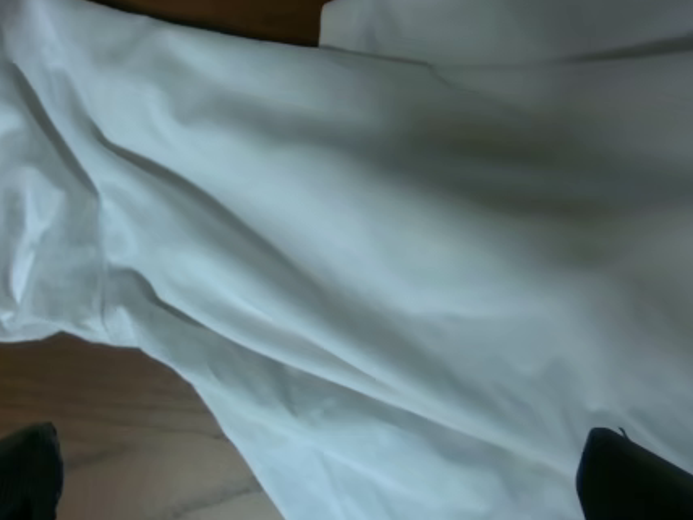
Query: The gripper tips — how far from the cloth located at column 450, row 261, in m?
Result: 0.182 meters
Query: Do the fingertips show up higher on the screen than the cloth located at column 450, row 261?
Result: no
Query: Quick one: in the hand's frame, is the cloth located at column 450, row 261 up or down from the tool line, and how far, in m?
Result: down: 0.031 meters
